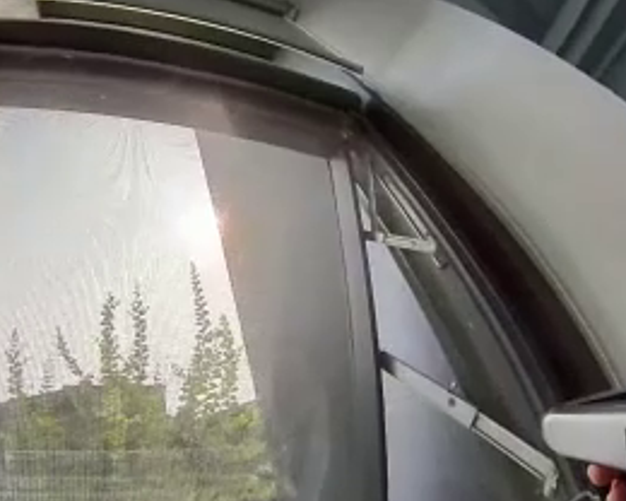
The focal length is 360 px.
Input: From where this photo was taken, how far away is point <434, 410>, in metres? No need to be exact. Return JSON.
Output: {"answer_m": 0.50}
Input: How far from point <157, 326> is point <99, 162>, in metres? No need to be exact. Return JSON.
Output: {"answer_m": 0.28}
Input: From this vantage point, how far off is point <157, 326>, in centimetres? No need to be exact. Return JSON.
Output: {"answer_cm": 46}
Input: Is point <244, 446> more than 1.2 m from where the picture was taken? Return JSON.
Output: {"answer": false}
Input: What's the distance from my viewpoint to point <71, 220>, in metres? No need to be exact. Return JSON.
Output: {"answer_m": 0.45}
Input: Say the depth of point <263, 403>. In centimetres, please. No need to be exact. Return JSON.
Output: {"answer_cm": 51}
